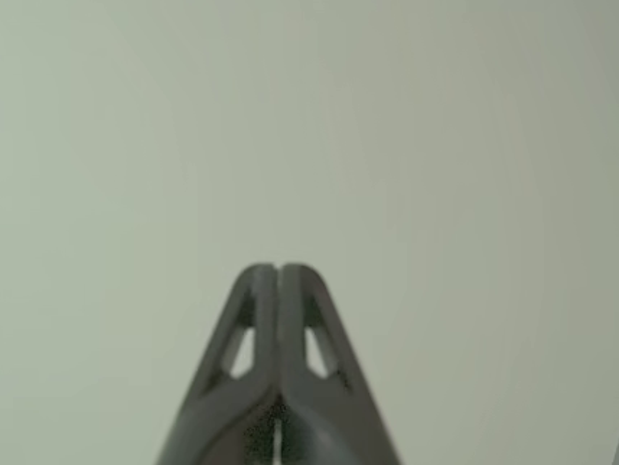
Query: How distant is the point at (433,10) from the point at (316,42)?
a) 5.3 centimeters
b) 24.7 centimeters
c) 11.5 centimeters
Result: c
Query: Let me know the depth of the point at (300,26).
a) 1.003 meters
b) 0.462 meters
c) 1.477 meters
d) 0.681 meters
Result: d
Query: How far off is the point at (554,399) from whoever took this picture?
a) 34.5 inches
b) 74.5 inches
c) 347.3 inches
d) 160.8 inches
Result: a
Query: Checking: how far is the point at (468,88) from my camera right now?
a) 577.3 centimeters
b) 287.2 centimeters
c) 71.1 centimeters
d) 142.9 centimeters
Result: c
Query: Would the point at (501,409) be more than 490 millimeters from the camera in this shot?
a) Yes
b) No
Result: a
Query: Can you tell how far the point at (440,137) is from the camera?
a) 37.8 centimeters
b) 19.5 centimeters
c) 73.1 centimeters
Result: c
